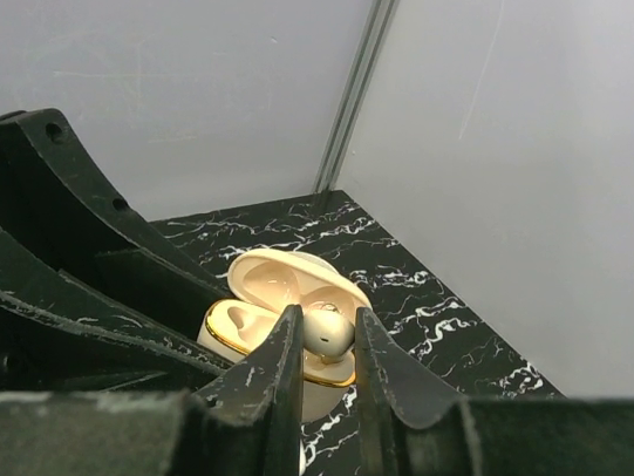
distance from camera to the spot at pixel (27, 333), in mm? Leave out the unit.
131
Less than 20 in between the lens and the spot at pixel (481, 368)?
no
